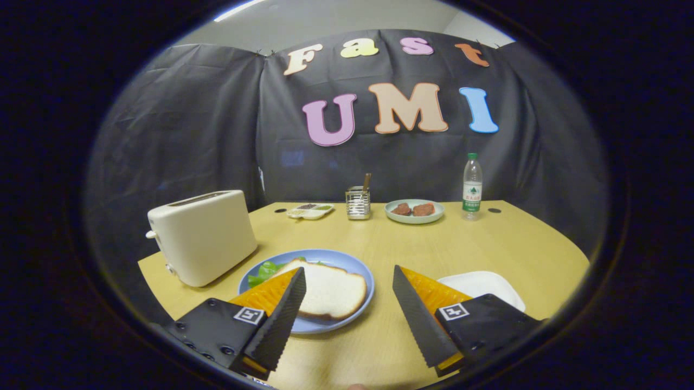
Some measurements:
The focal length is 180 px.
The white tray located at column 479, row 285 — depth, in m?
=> 0.194 meters.
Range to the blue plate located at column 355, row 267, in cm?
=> 29.1 centimeters.
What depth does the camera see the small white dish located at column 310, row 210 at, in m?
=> 0.740 meters.
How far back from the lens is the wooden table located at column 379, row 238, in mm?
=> 457 millimeters.
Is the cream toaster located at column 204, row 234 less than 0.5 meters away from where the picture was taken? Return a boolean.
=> True
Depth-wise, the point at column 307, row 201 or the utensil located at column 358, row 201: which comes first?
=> The utensil located at column 358, row 201.
